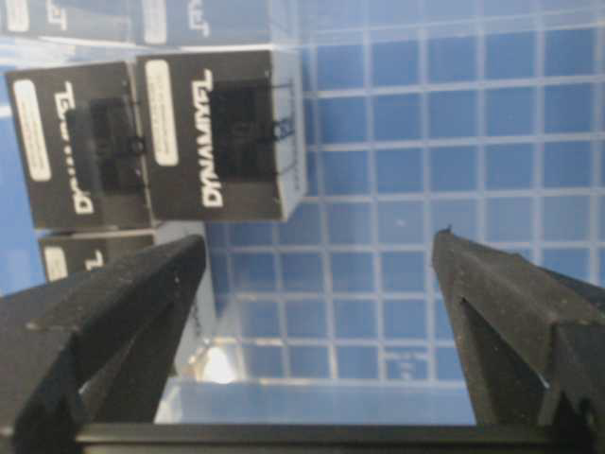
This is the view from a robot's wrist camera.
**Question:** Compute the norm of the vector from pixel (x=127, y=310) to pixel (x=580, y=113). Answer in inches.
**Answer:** Just about 7.8 in.

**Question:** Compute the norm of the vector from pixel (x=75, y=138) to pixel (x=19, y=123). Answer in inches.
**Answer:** Just about 0.8 in.

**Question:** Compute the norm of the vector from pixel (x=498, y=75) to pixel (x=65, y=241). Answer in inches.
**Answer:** Just about 6.9 in.

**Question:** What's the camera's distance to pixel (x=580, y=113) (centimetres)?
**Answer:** The depth is 23.7 cm.

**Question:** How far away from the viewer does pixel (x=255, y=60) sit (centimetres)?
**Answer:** The depth is 19.7 cm.

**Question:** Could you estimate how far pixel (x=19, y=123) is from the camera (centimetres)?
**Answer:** That's 21.7 cm.

